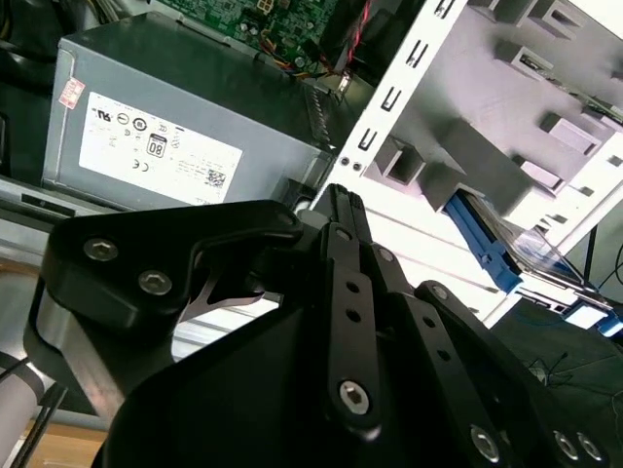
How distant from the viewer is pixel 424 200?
414mm

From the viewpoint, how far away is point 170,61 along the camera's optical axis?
21.2 cm

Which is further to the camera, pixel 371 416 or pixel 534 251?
pixel 534 251

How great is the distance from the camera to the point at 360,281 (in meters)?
0.100

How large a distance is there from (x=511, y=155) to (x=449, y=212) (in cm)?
9.4

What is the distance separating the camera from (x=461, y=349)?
0.349ft

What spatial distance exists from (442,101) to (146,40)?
0.825 feet

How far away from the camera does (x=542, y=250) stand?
329 millimetres

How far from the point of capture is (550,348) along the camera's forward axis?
1.866 m

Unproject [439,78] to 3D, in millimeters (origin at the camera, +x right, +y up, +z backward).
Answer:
(114, 136, -339)

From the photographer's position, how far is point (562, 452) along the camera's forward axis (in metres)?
0.075

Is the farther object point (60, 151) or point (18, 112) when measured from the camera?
point (18, 112)

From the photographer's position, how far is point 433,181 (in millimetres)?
391

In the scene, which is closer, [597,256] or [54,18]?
[54,18]

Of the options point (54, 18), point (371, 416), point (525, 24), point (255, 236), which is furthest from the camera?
point (525, 24)

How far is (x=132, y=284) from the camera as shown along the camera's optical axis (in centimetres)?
7.2

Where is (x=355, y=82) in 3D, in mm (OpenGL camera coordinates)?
(31, 104, -267)

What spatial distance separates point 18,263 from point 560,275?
21.25 inches

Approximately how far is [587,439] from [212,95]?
0.649 feet

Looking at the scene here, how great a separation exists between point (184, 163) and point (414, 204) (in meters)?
0.276

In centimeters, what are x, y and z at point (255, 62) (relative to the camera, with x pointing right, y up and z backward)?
(-4.4, 13.6, -30.8)

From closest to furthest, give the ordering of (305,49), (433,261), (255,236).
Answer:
(255,236) < (305,49) < (433,261)

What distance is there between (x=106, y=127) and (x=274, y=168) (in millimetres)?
88
